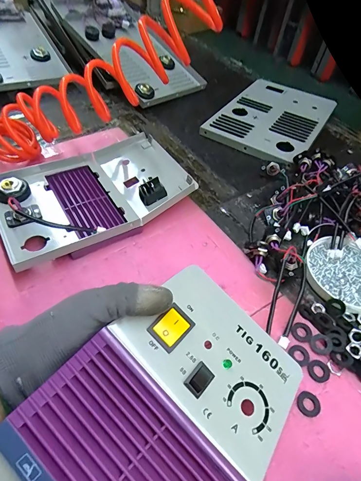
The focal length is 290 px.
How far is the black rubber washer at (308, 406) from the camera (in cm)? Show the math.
Edge pixels: (308, 391), (308, 417)
True span ~ 2.3 cm
Apparent span = 417 - 391 = 26 px
Distance = focal length * true span / apparent span = 290 * 2.3 / 26 = 25.7 cm
